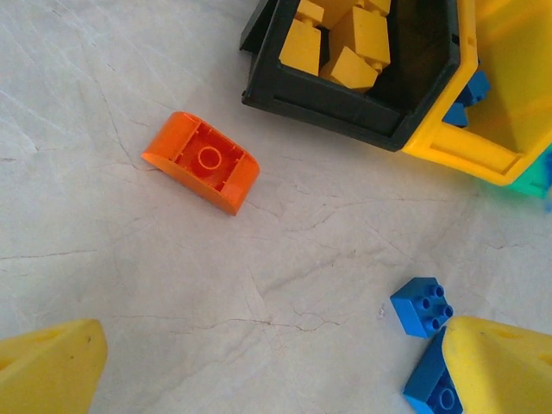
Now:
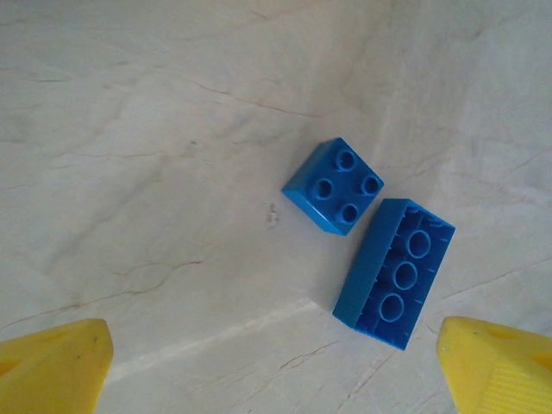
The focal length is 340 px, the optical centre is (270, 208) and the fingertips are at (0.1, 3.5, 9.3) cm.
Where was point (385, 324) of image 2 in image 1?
[441, 411]
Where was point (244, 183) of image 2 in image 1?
[372, 284]
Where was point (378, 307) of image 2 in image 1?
[439, 396]
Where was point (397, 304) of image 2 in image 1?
[450, 398]
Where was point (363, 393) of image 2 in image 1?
out of view
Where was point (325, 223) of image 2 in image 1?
[416, 327]
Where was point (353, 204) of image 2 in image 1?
[437, 319]
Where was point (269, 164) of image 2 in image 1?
[387, 279]
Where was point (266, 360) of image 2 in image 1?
out of view
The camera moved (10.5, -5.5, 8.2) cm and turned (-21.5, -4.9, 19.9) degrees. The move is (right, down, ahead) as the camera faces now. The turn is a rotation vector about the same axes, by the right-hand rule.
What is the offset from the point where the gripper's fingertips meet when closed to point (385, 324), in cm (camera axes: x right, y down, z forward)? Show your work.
Same point in image 1: (441, 411)
Lens distortion: small
With the camera's turn undone = (441, 411) rotated by (21.5, 4.9, -19.9) degrees = (494, 204)
Disparity in y = 204 − 324 = -120 px
Pixels from centre = 204 − 208 = -4 px
Depth = (focal length × move down − pixels from centre × move ahead) ÷ disparity = (340 × (-5.5) − (-4) × 8.2) ÷ (-120) = (-1870 − (-32.8)) ÷ (-120) = -1837.2 ÷ (-120) = 15.3 cm
Right of the camera = (x − centre x) × depth ÷ focal length = (385 − 270) × 15.3 ÷ 340 = 5.2 cm
Down from the camera = (y − centre y) × depth ÷ focal length = (324 − 208) × 15.3 ÷ 340 = 5.2 cm
From the fingertips = (right, down, depth) − fingertips = (5.2, 5.2, 15.3) − (0.1, 3.5, 9.3) = (5.1, 1.7, 6.0) cm
Between the fingers? no
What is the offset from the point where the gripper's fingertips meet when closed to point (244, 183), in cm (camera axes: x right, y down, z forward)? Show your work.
Same point in image 1: (372, 284)
Lens distortion: small
With the camera's turn undone = (372, 284) rotated by (21.5, 4.9, -19.9) degrees = (403, 111)
Disparity in x = 403 − 244 = 159 px
Pixels from centre = 403 − 270 = 133 px
Depth = (focal length × move right − pixels from centre × move ahead) ÷ disparity = (340 × 10.5 − 133 × 8.2) ÷ 159 = (3570 − 1090.6) ÷ 159 = 2479.4 ÷ 159 = 15.6 cm
Right of the camera = (x − centre x) × depth ÷ focal length = (244 − 270) × 15.6 ÷ 340 = -1.2 cm
Down from the camera = (y − centre y) × depth ÷ focal length = (183 − 208) × 15.6 ÷ 340 = -1.1 cm
From the fingertips = (right, down, depth) − fingertips = (-1.2, -1.1, 15.6) − (0.1, 3.5, 9.3) = (-1.3, -4.6, 6.3) cm
Between the fingers? no
